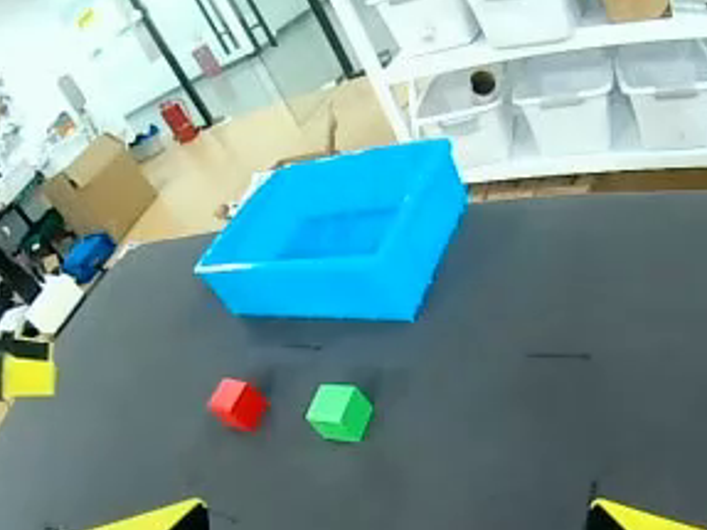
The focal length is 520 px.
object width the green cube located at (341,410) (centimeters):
4.1
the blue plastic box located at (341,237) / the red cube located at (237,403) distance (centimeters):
22.3
